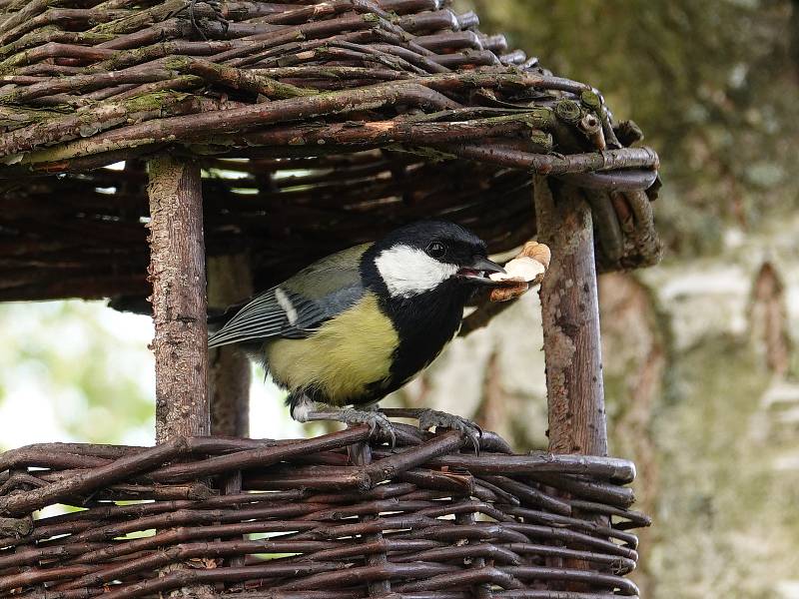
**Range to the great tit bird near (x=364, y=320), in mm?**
Approx. 401 mm

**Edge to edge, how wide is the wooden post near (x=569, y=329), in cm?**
Approx. 1.3 cm

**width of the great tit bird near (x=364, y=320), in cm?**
Approx. 5.3 cm

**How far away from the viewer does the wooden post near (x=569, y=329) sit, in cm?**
Approx. 37.9 cm

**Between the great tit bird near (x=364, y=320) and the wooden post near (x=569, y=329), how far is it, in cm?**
Approx. 5.8 cm

